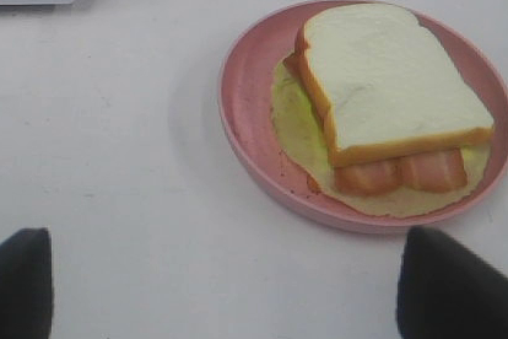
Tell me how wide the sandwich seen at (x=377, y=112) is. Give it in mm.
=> 130 mm
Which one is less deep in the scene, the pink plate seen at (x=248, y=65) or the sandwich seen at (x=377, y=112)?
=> the sandwich
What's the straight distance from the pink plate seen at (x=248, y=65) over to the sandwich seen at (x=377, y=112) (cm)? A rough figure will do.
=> 12 cm
